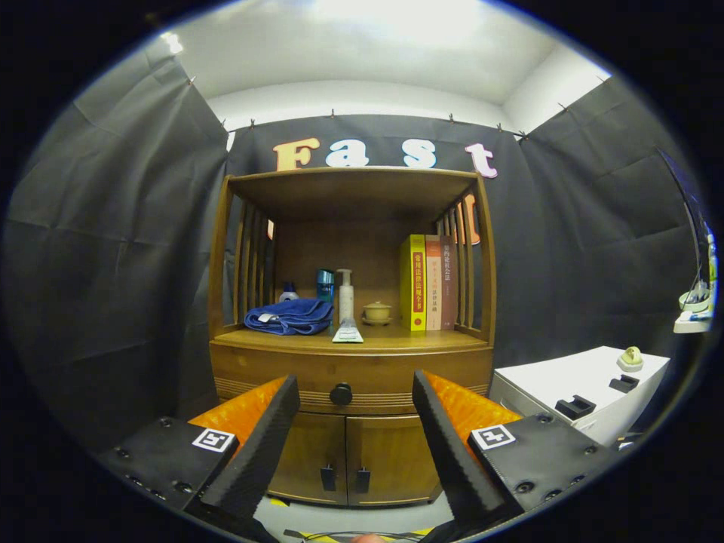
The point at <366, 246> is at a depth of 87 centimeters.
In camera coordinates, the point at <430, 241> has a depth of 72 centimeters.
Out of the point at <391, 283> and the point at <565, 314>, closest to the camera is the point at <391, 283>.
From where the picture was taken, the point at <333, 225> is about 87 centimeters away.
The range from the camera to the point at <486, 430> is 7 centimeters.
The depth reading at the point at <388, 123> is 127 centimeters.
